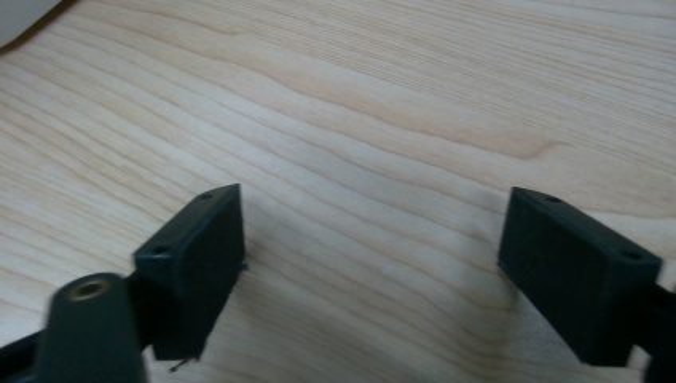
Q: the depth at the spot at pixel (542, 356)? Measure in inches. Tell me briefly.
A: Close to 3.6 inches.
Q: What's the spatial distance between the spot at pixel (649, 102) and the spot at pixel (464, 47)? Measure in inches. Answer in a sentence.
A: It's about 2.8 inches.
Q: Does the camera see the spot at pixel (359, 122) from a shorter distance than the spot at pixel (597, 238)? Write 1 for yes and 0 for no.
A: 0
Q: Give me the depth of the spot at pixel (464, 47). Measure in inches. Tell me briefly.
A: About 5.7 inches from the camera.
